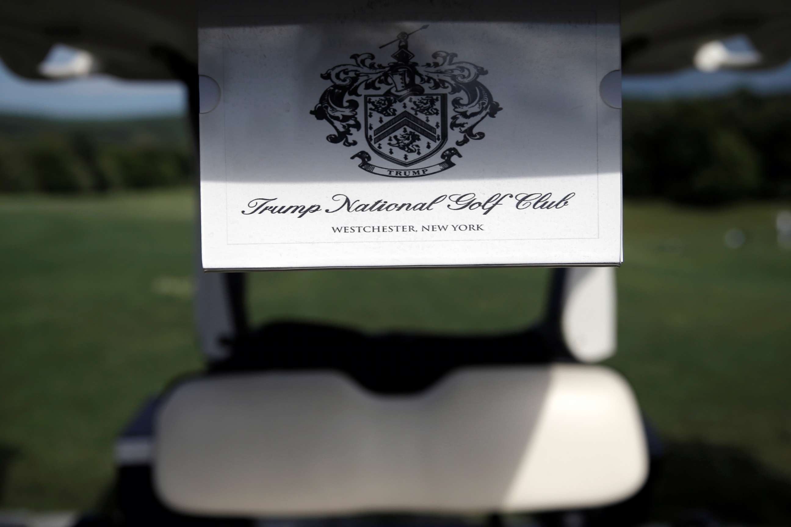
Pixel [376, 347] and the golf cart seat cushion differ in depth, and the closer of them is the golf cart seat cushion.
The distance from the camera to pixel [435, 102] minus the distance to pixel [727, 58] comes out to -1.16 metres.
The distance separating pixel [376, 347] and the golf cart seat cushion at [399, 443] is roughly 0.64 metres.
